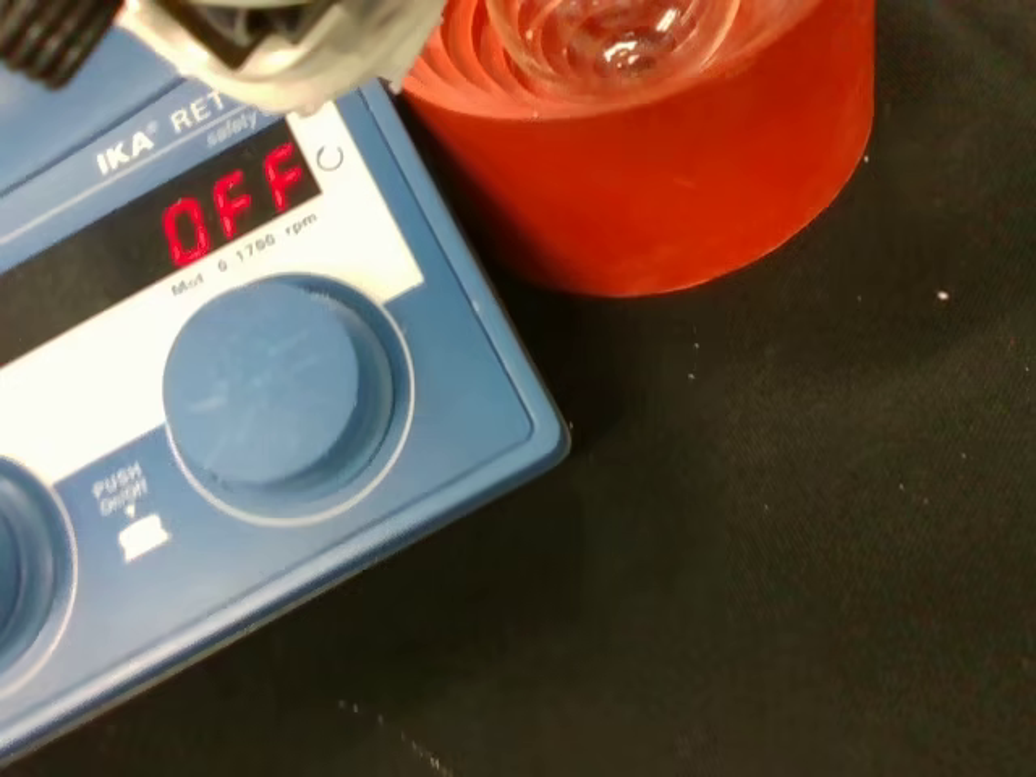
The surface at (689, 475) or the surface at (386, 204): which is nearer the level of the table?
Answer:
the surface at (689, 475)
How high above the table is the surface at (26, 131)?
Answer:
around 0.057 m
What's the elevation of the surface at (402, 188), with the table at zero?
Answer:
around 0.044 m
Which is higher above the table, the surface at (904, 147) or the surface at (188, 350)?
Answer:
the surface at (188, 350)
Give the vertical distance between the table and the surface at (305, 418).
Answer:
around 0.044 m
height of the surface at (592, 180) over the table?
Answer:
around 0.033 m
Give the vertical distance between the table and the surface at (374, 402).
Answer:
around 0.037 m
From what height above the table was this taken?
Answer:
around 0.158 m
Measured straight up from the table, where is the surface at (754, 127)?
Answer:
around 0.032 m
